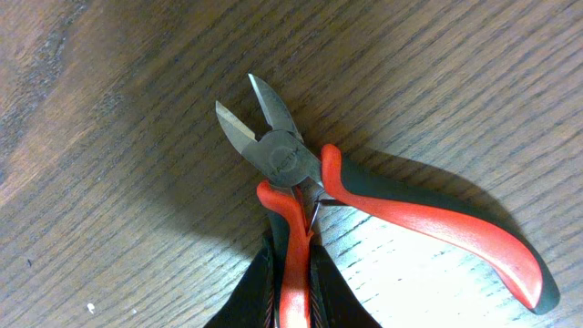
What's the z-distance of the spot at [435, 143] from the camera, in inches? around 3.2 in
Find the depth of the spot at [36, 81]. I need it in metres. around 0.082 m
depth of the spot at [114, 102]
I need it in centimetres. around 8.3 cm
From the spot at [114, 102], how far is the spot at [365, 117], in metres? around 0.070 m
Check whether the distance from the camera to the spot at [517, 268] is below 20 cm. yes
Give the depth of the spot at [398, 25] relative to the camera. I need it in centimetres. around 7.2 cm
